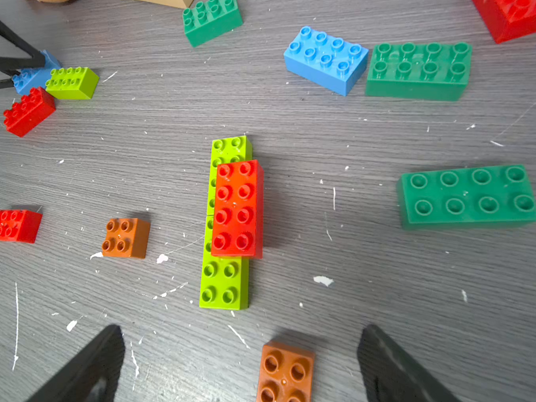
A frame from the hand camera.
A robot computes the horizontal offset from the orange-brown brick @ [126, 241] to the red lego brick @ [519, 2] in image pixels, with x increasing rightward. Is that offset positive or negative?
=> positive
Turn the image a quarter turn anticlockwise: which of the red lego brick @ [519, 2] or the green brick @ [485, 197] is then nearer the left-hand edge?
=> the red lego brick
Moving from the green brick @ [485, 197] to the orange-brown brick @ [126, 241], does the horizontal pixel coordinate increase?
=> no
Moving the red lego brick @ [519, 2] which way, right or left, would make it more off-centre in the picture?
=> right
